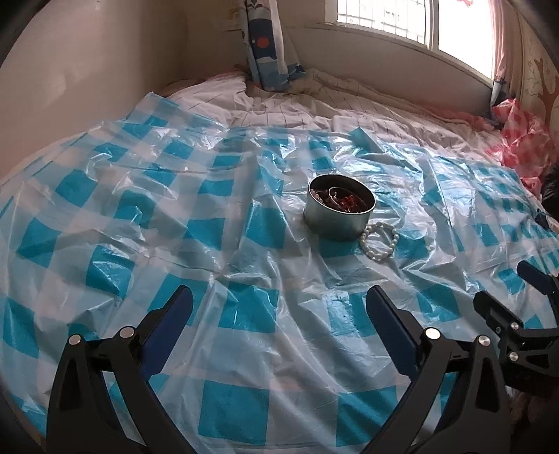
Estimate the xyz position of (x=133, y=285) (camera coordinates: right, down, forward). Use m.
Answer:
(-0.165, 0.066, 0.200)

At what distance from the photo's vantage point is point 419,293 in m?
0.211

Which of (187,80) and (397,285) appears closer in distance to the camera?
(397,285)

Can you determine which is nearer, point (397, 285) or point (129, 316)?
point (129, 316)

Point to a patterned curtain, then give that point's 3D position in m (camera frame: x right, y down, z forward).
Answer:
[265, 45], at (-0.053, -0.776, 0.676)

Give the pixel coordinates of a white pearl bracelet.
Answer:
[380,241]

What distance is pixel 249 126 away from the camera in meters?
0.561

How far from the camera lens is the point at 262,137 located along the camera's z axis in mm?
520

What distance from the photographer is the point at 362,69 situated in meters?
0.821

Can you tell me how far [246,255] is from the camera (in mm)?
244

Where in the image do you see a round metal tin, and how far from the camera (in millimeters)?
[338,218], 262 millimeters

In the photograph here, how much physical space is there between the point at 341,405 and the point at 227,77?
97.8 centimetres

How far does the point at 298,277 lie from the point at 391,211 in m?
0.202

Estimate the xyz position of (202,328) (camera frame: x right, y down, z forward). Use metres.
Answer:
(-0.073, 0.097, 0.182)

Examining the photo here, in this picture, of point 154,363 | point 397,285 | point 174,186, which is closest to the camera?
point 154,363

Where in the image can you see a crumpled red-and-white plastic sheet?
(524, 147)

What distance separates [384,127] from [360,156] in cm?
25.4

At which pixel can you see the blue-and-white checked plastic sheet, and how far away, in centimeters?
(244, 314), 19.8 centimeters

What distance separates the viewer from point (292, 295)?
0.720 feet

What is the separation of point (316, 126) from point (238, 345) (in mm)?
629

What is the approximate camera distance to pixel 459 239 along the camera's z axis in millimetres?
268

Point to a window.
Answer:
[401,21]

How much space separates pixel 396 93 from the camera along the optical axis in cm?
86.1
